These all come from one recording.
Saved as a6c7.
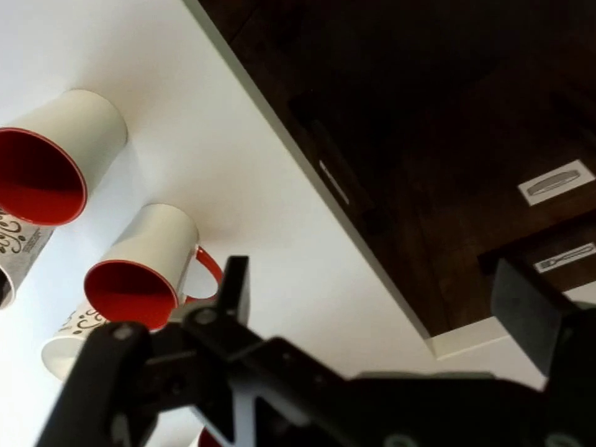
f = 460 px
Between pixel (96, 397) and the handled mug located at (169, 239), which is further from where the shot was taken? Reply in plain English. The handled mug located at (169, 239), I'd say.
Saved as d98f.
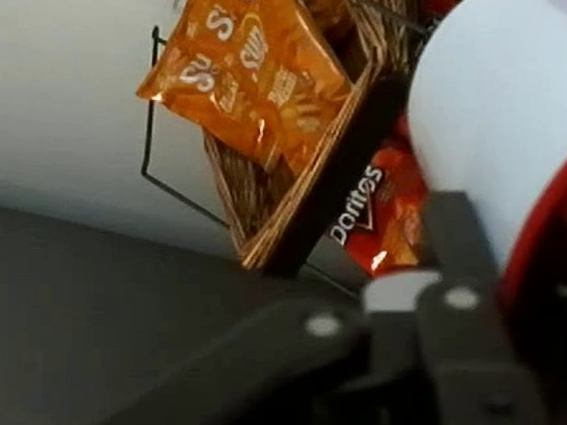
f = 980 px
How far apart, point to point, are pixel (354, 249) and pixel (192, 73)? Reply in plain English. That's roughly 0.222 meters.
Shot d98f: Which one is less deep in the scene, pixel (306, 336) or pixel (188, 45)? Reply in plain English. The closer one is pixel (306, 336).
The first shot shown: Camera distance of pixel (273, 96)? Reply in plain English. That's 0.524 meters.
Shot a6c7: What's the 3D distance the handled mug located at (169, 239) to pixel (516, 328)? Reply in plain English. About 0.371 meters, straight-line.
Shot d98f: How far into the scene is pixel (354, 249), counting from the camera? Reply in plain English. 0.910 meters or so.
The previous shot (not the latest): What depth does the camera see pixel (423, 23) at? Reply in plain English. It's 1.190 meters away.
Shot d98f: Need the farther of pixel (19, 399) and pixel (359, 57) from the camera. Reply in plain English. The farther one is pixel (19, 399).
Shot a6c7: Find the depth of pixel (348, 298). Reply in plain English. 0.561 meters from the camera.
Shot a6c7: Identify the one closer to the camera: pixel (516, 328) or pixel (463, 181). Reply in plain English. The nearer one is pixel (516, 328).
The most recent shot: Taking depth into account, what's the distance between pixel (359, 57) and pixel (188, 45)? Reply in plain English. About 0.208 meters apart.
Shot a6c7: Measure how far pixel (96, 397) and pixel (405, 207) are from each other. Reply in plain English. Straight line: 0.878 meters.
